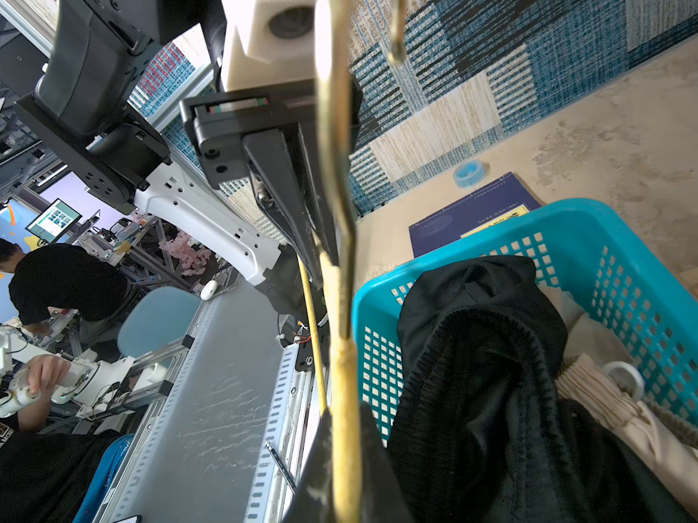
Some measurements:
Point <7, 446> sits 72.0 cm from the camera.
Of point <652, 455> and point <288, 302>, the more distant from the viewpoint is point <288, 302>.
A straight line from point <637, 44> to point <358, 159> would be 52.8 cm long.
